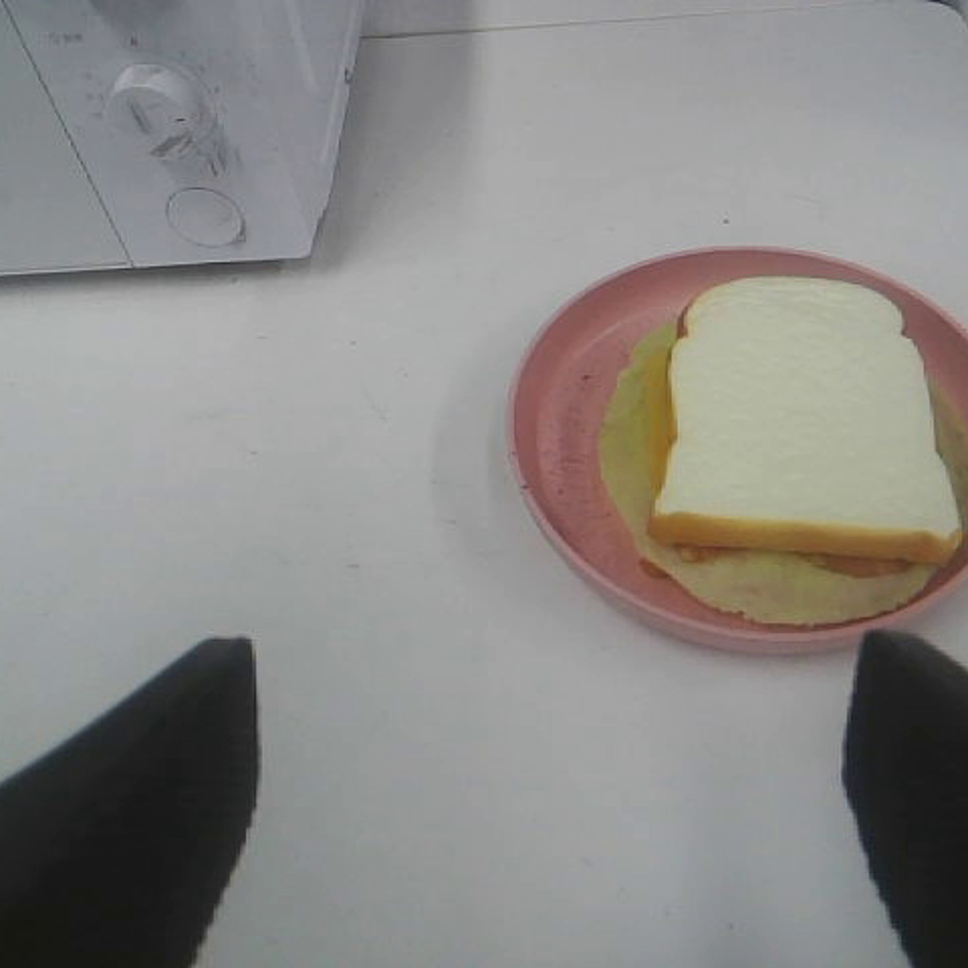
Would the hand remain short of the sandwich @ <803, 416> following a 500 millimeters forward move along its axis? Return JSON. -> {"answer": false}
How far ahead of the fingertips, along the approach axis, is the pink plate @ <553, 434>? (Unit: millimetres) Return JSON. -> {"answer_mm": 312}
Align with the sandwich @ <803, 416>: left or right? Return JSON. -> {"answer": "right"}
